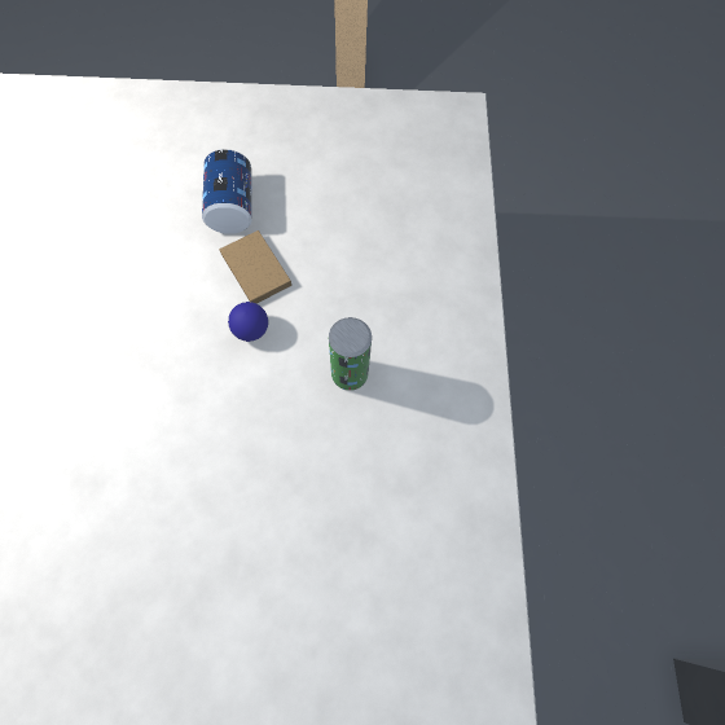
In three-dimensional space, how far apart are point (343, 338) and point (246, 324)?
0.17 m
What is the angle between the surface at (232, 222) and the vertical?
0°
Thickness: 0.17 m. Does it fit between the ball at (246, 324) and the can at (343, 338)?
no
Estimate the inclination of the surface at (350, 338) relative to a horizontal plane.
0°
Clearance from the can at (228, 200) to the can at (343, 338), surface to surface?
0.26 m
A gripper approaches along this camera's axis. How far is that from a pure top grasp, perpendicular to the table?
22°
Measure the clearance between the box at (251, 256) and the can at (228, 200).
0.01 m
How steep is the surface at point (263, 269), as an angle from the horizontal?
0°
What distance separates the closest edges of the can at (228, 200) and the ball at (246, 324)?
0.14 m
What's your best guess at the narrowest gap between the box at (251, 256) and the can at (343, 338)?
0.14 m
